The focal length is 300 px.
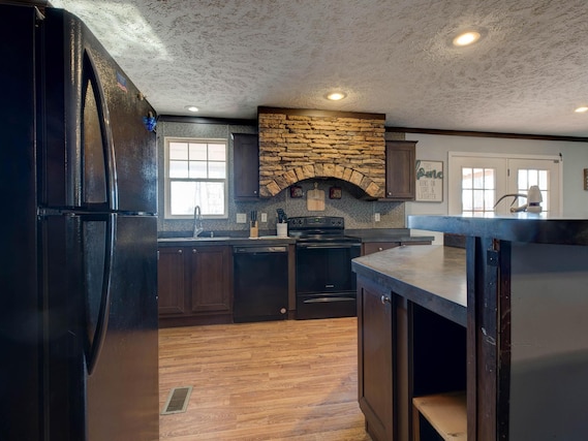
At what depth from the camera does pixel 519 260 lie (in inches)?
24.2

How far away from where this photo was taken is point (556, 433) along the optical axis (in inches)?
25.7

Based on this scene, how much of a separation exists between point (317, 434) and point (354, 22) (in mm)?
2587

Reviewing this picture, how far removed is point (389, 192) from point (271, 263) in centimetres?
198

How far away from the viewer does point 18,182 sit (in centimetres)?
80

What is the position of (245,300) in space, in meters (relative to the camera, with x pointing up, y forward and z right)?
(-0.91, 3.43, -0.55)

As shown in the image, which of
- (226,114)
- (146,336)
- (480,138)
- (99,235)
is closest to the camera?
(99,235)

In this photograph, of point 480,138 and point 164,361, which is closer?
point 164,361

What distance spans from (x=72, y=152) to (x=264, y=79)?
2.42 metres

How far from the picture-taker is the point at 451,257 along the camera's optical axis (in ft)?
5.46

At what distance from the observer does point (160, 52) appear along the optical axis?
2471 mm

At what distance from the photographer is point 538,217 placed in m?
0.60

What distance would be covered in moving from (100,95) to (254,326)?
2892mm

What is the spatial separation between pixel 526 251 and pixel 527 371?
27 centimetres

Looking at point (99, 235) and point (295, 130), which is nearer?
point (99, 235)

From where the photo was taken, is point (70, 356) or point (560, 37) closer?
point (70, 356)

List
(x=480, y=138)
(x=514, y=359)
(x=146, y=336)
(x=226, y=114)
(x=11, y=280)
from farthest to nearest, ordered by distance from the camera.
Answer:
(x=480, y=138) > (x=226, y=114) > (x=146, y=336) > (x=11, y=280) > (x=514, y=359)

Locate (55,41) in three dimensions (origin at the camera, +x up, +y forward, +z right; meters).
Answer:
(0.47, 0.81, -0.63)

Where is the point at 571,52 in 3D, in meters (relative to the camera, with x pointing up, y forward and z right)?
(1.39, 2.33, 2.29)

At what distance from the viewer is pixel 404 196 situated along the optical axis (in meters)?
4.18

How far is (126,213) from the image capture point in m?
1.14

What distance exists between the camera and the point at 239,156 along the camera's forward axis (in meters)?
3.87

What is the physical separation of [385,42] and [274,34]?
85cm
